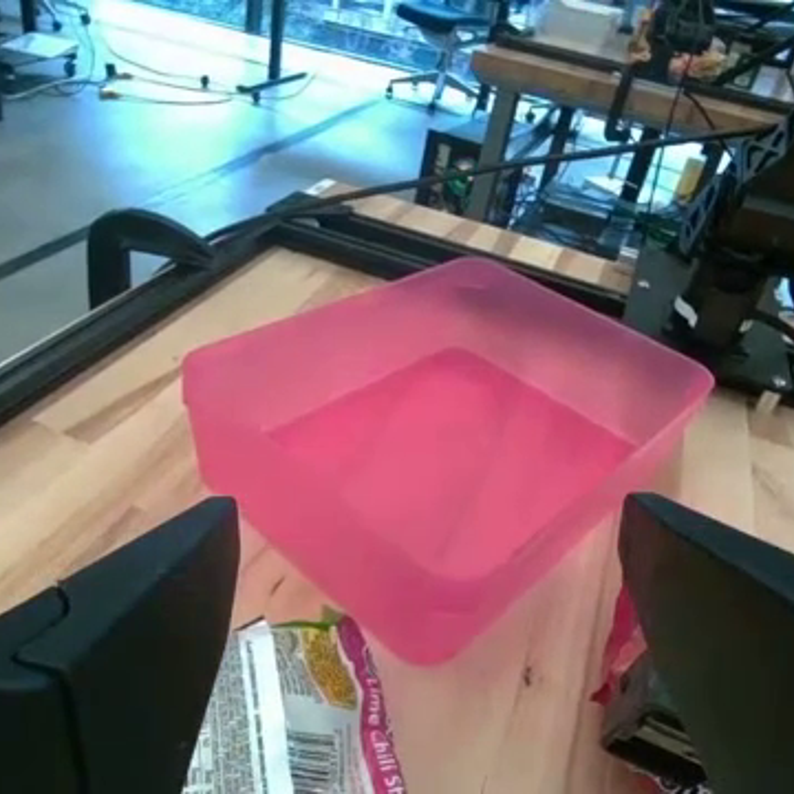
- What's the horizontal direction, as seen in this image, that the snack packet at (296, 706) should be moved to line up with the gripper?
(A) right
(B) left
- (A)
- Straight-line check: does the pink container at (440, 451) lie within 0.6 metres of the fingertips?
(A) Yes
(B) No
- (A)
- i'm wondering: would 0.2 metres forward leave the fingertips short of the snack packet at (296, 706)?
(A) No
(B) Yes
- (A)
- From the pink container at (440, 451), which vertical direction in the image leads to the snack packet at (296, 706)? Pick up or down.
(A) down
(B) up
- (A)
